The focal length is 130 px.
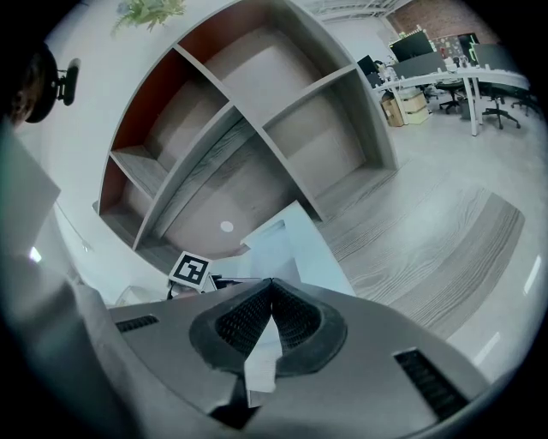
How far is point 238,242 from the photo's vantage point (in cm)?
51.9

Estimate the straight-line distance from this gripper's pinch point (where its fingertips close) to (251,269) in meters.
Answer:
0.32

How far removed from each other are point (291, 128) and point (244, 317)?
406mm

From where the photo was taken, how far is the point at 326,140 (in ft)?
1.11

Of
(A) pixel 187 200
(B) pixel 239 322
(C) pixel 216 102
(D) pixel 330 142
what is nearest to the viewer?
(B) pixel 239 322

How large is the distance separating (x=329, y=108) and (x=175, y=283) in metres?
0.55

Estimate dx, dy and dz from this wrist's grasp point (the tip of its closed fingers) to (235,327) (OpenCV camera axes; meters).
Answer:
(-0.015, 0.007, -0.050)

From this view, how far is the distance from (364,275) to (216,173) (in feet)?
1.47

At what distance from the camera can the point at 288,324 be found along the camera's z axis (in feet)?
0.25

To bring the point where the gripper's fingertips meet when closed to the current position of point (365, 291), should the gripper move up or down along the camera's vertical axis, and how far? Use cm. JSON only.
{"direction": "down", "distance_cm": 6.5}

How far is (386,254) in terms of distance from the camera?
7.01 inches

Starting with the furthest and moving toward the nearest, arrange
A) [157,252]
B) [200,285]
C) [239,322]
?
[157,252]
[200,285]
[239,322]

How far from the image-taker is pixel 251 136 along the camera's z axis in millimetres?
321

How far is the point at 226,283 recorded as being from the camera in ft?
0.73

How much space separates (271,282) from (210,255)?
0.56 m

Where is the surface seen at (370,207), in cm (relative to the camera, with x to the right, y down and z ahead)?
(22.2, -2.3, 25.9)

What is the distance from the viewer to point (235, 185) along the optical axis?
39.7cm

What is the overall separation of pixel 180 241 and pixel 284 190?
0.50 meters

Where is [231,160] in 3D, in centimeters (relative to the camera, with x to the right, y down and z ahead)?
(-12.6, -16.8, 35.4)

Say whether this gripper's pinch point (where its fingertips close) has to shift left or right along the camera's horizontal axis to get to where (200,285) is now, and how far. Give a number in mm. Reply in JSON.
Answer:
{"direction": "left", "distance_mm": 117}

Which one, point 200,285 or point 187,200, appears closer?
point 200,285

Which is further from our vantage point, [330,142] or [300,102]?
[330,142]

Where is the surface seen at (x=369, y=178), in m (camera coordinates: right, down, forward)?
(0.274, -0.112, 0.315)

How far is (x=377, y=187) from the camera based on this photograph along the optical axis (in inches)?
11.01

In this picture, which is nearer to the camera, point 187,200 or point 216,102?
point 216,102

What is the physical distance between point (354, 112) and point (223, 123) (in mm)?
342

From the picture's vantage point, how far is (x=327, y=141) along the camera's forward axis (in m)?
0.34
